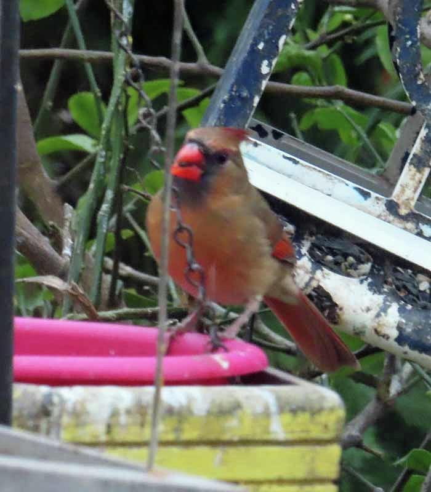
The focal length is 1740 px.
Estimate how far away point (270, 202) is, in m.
1.648
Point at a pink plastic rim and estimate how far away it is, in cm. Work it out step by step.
Pixel: (122, 356)
Edges: (15, 349), (266, 363)
Size in the image = sqrt((266 - 15)^2 + (363 - 349)^2) = 251 px
Real size: about 17.8 cm
Distance from the camera = focal length * real size / size in the image = 1740 * 17.8 / 251 = 123.4 cm
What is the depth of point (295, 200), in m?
1.598
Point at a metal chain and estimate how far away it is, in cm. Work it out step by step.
Pixel: (188, 248)
Edges: (173, 186), (202, 302)
Size in the image = sqrt((202 - 173)^2 + (302 - 186)^2) = 120 px
Real size: about 8.6 cm
Distance from the camera = focal length * real size / size in the image = 1740 * 8.6 / 120 = 124.7 cm
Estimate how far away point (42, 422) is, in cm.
108.5
